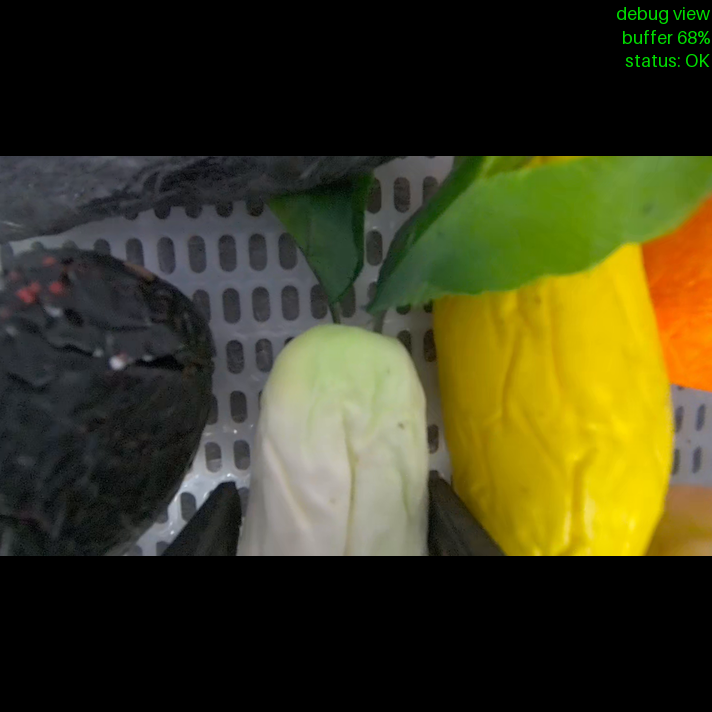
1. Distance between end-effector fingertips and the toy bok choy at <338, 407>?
~4.1 cm
